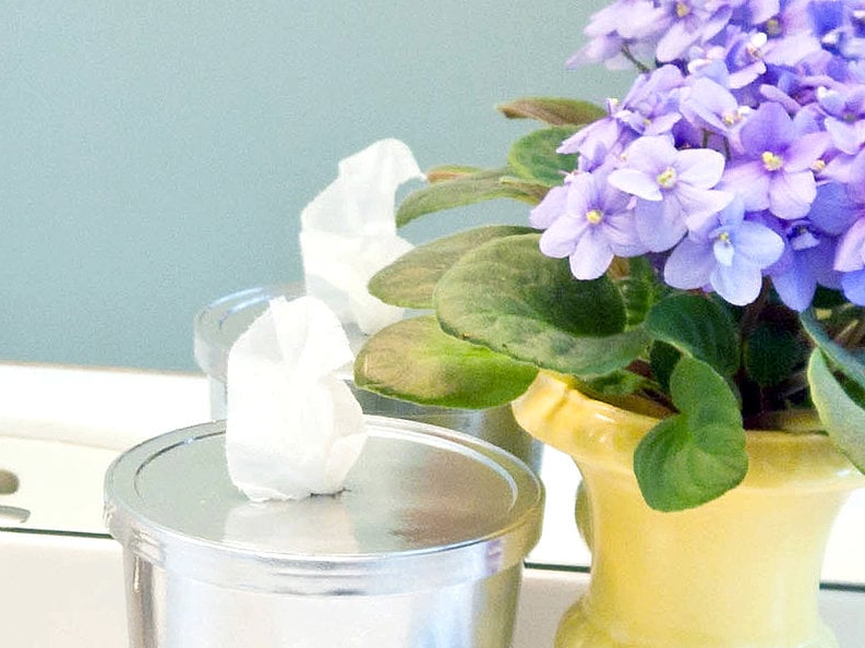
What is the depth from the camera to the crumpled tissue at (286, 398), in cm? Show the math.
Opposite edges: (295, 298), (295, 500)
Physical span parallel to the image plane ≈ 6.7 cm
Apparent span = 500 - 298 = 202 px
Focal length ≈ 3680 px
Distance from the camera = focal length * physical span / apparent span = 3680 * 6.7 / 202 = 122.1 cm
